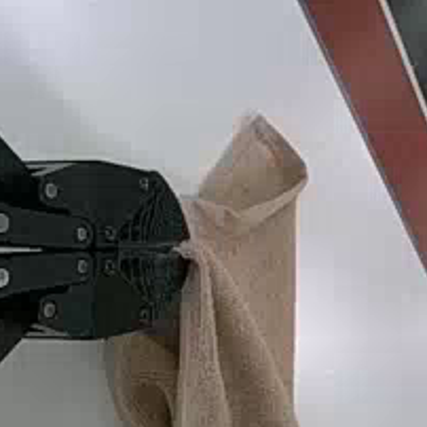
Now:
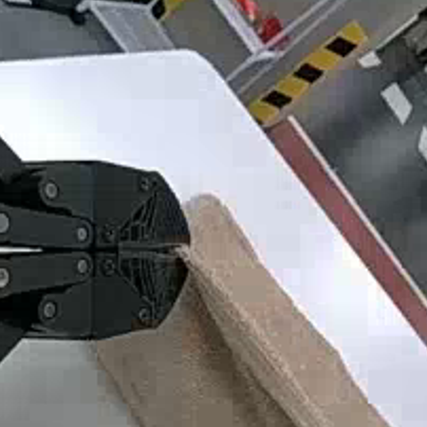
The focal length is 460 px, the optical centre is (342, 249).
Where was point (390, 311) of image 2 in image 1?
[324, 84]
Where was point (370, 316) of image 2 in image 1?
[286, 73]
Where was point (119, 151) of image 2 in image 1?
out of view
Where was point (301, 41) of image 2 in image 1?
out of view
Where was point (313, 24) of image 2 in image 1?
out of view
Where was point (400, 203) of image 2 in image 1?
out of view
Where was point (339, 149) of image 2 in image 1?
out of view
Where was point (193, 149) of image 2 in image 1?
out of view
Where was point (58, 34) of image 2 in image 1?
out of view
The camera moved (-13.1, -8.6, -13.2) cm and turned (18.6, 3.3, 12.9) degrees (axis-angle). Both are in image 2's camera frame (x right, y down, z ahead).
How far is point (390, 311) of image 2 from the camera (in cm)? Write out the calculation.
Same point in image 1: (324, 84)
Lens distortion: small
With the camera's turn undone = (324, 84) rotated by (-18.6, -3.3, -12.9) degrees = (281, 249)
Disparity in x = 281 − 390 = -109 px
Pixels from centre = 281 − 342 = -61 px
Depth = (focal length × move right − pixels from centre × move ahead) / disparity = (460 × (-13.1) − (-61) × (-13.2)) / (-109) = (-6026 − 805.2) / (-109) = -6831.2 / (-109) = 62.7 cm
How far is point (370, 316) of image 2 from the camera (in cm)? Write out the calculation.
Same point in image 1: (286, 73)
Lens distortion: small
With the camera's turn undone = (286, 73) rotated by (-18.6, -3.3, -12.9) degrees = (243, 247)
Disparity in x = 243 − 370 = -127 px
Pixels from centre = 243 − 342 = -99 px
Depth = (focal length × move right − pixels from centre × move ahead) / disparity = (460 × (-13.1) − (-99) × (-13.2)) / (-127) = (-6026 − 1306.8) / (-127) = -7332.8 / (-127) = 57.7 cm
